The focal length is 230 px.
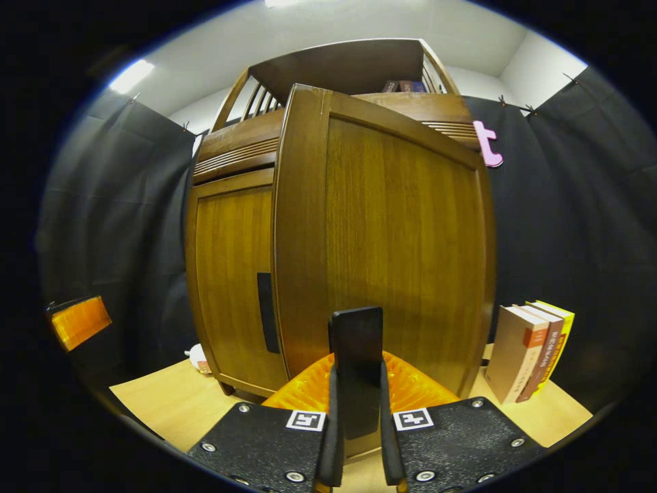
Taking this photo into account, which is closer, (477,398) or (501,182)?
(477,398)

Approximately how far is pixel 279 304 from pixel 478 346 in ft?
0.985

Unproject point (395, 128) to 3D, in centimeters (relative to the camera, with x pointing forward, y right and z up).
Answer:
(17.5, 6.0, 13.0)

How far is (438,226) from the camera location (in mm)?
203

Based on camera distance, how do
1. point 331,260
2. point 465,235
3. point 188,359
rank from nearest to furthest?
point 331,260 → point 465,235 → point 188,359

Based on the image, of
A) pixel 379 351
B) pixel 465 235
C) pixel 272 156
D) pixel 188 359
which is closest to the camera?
pixel 379 351

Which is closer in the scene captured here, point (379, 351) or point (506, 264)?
point (379, 351)

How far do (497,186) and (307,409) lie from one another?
966mm

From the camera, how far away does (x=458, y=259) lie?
0.713 feet

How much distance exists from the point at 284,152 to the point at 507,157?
101.0 cm

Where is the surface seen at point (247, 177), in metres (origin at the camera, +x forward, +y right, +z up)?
(0.360, -0.150, 0.140)

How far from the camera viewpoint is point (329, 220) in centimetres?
15.5

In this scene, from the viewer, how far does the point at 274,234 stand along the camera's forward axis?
5.51 inches

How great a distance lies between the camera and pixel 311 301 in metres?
0.144

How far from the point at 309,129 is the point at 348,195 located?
0.223 ft

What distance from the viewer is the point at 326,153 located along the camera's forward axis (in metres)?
0.153

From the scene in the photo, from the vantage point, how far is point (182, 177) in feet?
3.592

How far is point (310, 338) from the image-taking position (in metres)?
0.142

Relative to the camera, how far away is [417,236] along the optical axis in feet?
0.619

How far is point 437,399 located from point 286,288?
0.115 meters

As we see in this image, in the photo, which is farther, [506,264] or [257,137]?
[506,264]

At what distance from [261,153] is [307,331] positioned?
352 mm

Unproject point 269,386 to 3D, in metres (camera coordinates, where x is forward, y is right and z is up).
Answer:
(0.331, -0.126, -0.302)
